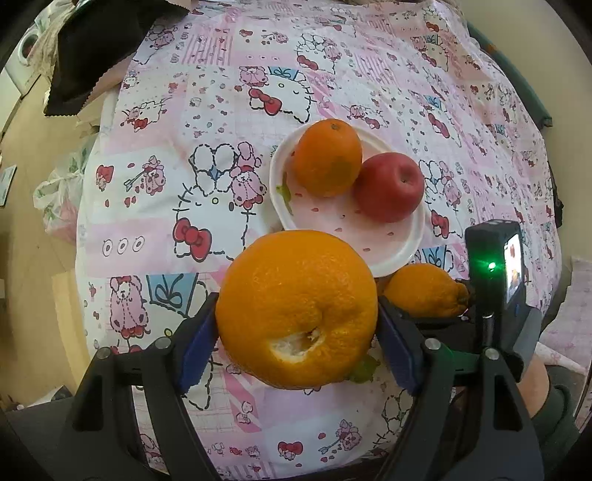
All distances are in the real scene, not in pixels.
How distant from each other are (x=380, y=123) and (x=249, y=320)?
347 mm

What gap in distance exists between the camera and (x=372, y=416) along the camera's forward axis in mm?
192

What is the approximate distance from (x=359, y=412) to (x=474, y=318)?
0.534 ft

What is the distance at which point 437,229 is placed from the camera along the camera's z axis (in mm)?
291

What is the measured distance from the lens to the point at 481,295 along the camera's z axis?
0.369ft

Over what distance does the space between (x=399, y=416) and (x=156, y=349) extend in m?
0.285

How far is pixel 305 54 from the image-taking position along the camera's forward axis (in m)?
0.327

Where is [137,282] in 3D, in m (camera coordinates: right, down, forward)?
(-0.151, 0.043, 0.175)

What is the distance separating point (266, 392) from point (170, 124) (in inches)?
12.58

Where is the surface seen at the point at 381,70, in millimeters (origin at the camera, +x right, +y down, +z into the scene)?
(177, -349, 361)

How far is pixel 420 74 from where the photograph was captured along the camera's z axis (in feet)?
1.300

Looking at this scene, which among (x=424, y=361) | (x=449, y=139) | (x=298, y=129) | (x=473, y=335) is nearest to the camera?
(x=424, y=361)

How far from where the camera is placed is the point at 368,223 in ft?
0.871

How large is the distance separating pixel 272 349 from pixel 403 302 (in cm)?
16.3

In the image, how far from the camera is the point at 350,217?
263 millimetres

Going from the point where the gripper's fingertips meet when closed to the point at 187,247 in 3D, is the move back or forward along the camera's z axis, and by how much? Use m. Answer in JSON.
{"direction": "forward", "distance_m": 0.067}

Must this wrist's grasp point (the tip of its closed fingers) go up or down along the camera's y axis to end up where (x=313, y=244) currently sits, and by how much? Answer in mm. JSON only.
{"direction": "up", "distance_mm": 32}

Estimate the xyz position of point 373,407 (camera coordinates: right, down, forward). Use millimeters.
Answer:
(87, 195, 197)

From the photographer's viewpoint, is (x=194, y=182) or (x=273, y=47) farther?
(x=273, y=47)

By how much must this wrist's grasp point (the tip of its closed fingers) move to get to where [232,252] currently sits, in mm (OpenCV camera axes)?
(-60, -21, 77)

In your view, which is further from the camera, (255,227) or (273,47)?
(273,47)

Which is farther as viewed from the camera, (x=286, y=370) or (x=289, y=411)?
(x=289, y=411)

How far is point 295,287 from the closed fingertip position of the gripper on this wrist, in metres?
0.051

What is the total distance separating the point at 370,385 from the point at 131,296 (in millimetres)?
266

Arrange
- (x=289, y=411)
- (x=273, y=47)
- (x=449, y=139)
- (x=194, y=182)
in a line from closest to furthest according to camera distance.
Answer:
(x=289, y=411) → (x=194, y=182) → (x=273, y=47) → (x=449, y=139)

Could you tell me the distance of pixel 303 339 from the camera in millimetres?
83

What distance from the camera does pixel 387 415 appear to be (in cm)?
19.4
